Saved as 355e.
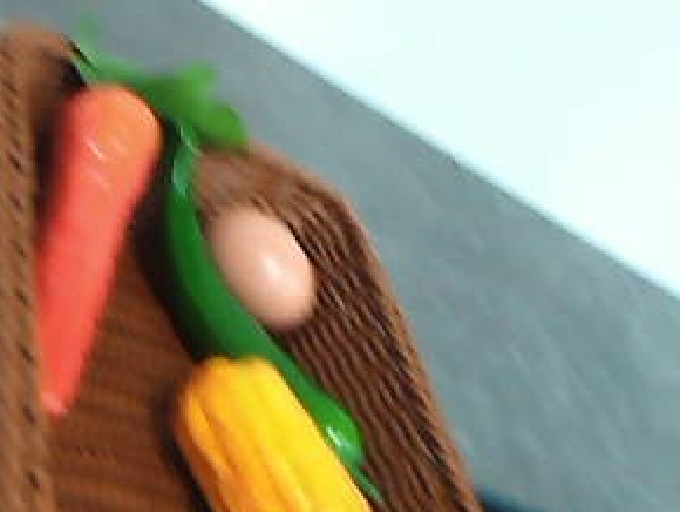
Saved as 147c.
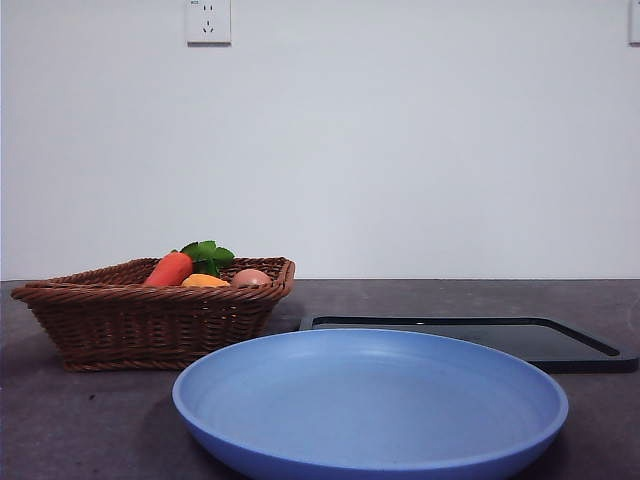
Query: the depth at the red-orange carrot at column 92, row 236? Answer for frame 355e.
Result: 37.1cm
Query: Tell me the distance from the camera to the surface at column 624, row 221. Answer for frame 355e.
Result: 104.0cm
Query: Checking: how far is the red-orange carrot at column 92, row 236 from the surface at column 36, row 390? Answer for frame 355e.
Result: 10.8cm
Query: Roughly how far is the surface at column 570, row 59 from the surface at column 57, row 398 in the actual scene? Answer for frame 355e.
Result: 66.8cm
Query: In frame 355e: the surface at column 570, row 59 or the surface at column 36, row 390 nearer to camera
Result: The surface at column 36, row 390
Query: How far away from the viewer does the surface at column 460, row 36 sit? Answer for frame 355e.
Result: 85.8cm
